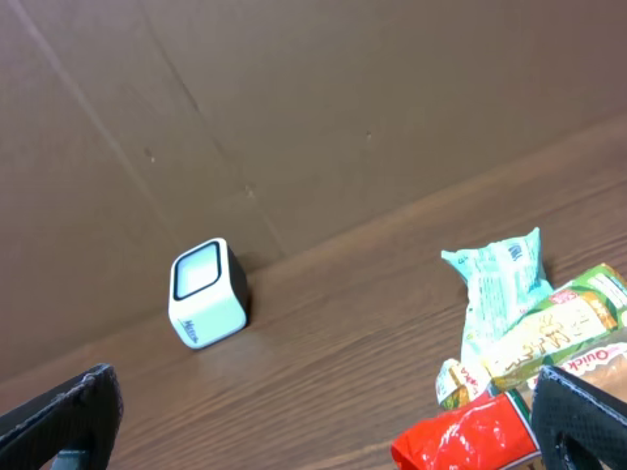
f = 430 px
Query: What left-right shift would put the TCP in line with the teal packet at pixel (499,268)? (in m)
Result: 0.142 metres right to line up with the teal packet at pixel (499,268).
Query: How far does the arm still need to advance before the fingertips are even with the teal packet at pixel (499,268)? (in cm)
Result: It's 23.4 centimetres.
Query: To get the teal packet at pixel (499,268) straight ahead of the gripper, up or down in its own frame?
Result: In gripper coordinates, the vertical direction toward the teal packet at pixel (499,268) is down.
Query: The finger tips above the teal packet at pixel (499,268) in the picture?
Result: No.
